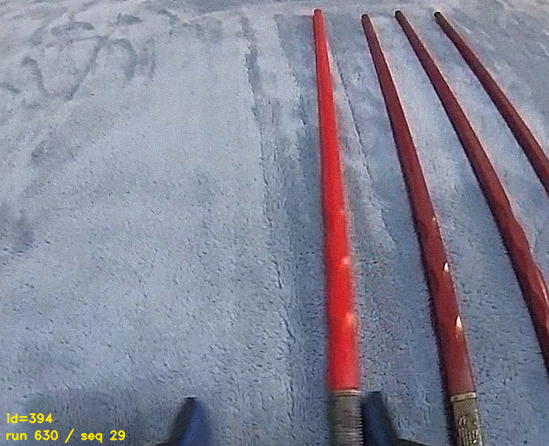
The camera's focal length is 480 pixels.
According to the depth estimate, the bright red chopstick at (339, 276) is 14.2 cm from the camera.
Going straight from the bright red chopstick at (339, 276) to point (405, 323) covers 2.4 cm.
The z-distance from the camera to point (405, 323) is 13.4 cm.
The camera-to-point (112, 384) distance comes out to 12.2 cm.
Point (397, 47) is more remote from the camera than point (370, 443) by 12.3 cm.
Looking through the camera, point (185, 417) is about 10.4 cm away.
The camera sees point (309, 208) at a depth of 16.0 cm.
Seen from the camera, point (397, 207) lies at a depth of 16.1 cm.
